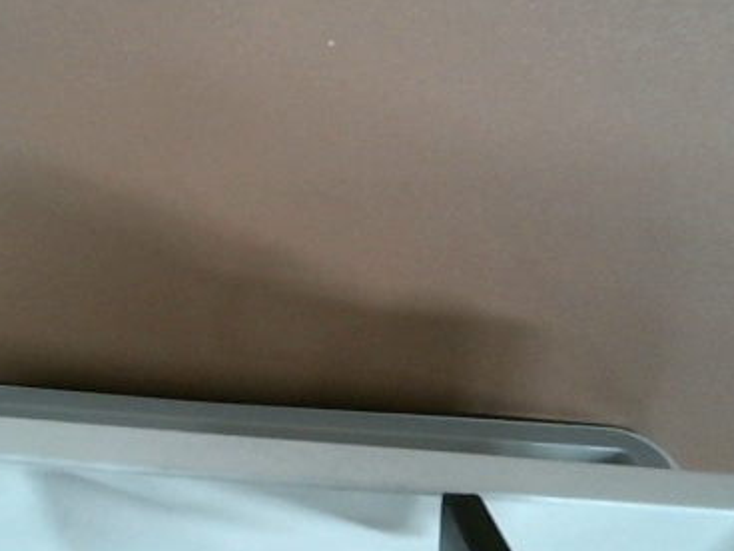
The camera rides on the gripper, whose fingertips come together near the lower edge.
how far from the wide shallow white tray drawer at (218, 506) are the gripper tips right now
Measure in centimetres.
1.9 centimetres.
